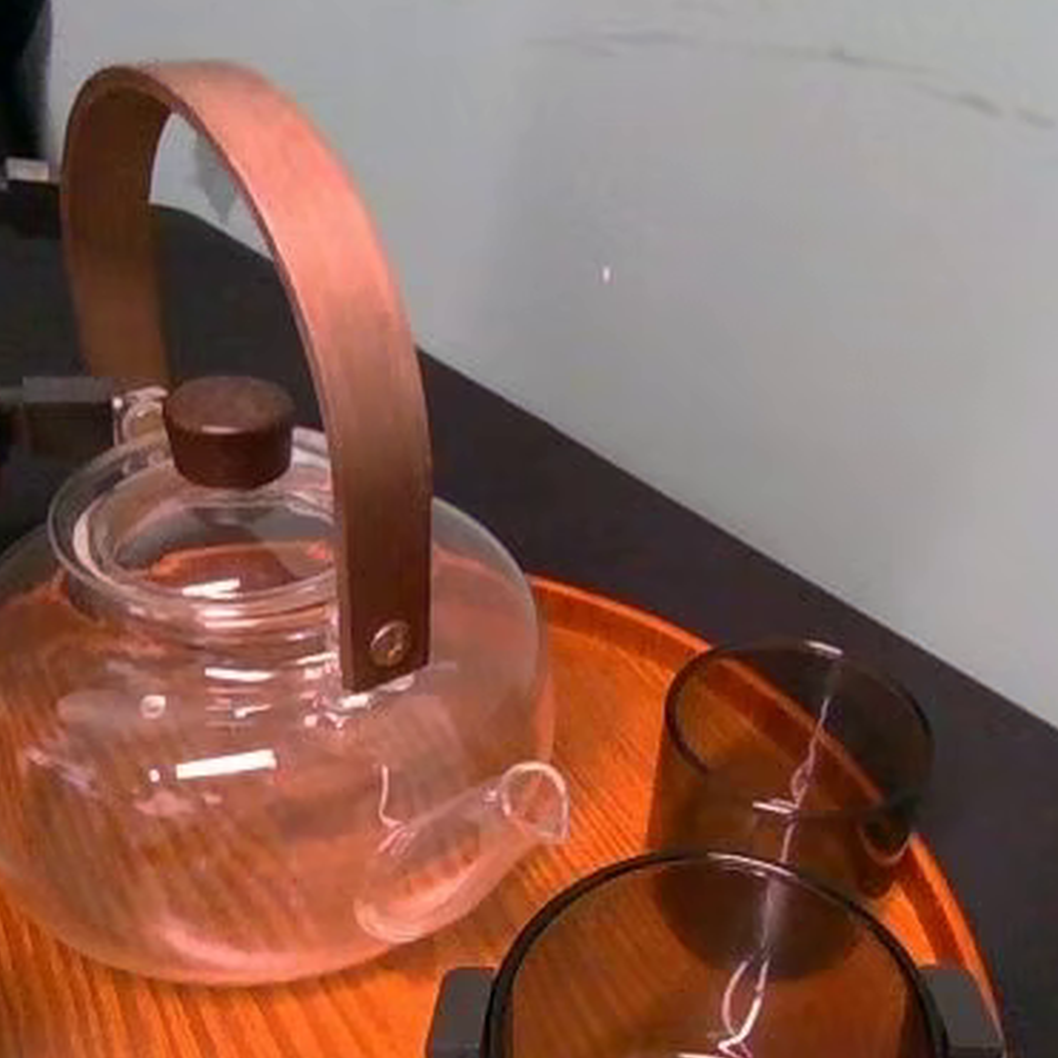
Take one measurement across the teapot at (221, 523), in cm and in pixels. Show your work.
True span ≈ 18.4 cm
Endpoints: (156, 64), (287, 979)
Span in the image = sqrt((287 - 156)^2 + (979 - 64)^2) = 924 px
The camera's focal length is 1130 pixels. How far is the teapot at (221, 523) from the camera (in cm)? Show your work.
Depth = focal length * true span / span in the image = 1130 * 18.4 / 924 = 22.5 cm
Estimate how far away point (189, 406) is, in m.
0.24
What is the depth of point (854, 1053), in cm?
18.4
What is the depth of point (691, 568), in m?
0.45
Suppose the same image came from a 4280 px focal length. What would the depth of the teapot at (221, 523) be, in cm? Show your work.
Depth = focal length * true span / span in the image = 4280 * 18.4 / 924 = 85.2 cm
